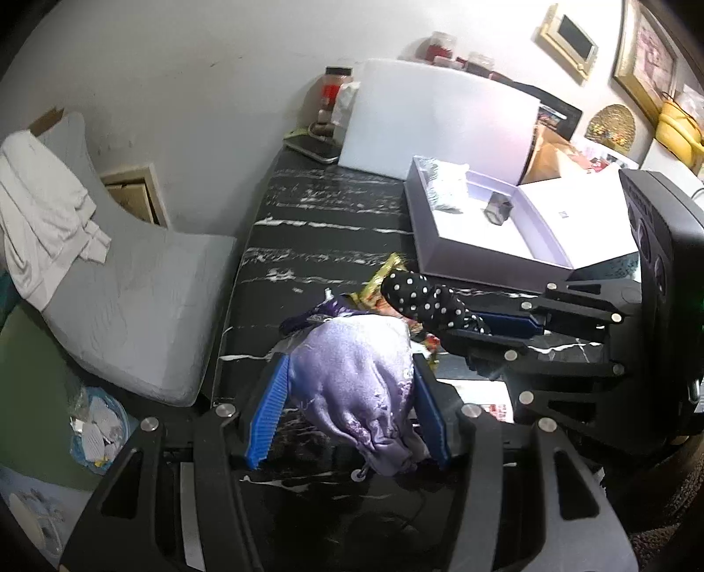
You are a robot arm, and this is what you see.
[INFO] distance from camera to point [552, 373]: 9.1 cm
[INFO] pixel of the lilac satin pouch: [357, 387]
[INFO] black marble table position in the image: [317, 211]
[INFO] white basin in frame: no
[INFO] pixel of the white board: [436, 119]
